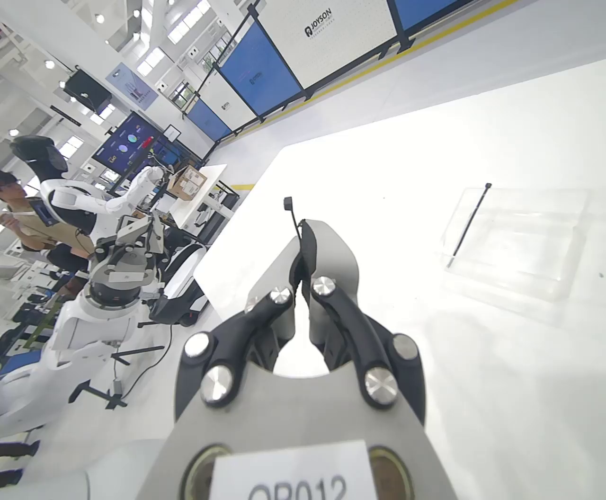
Note to self: check how much farther the desk located at column 425, row 143 is from the camera than the surface at column 540, row 107.
A. 7.0 in
B. 3.8 in
B
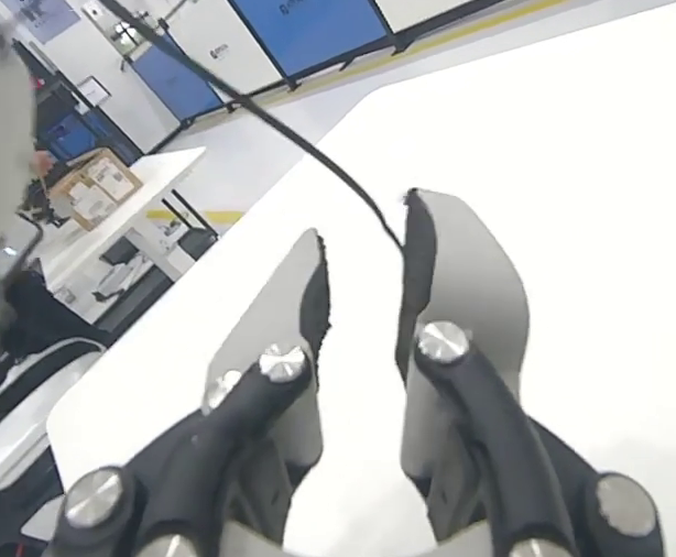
Note to self: check how much farther the surface at column 110, row 280 is from the camera than the surface at column 597, row 122.
A. 29.7 in
B. 94.9 in
C. 16.6 in
D. 53.1 in
B
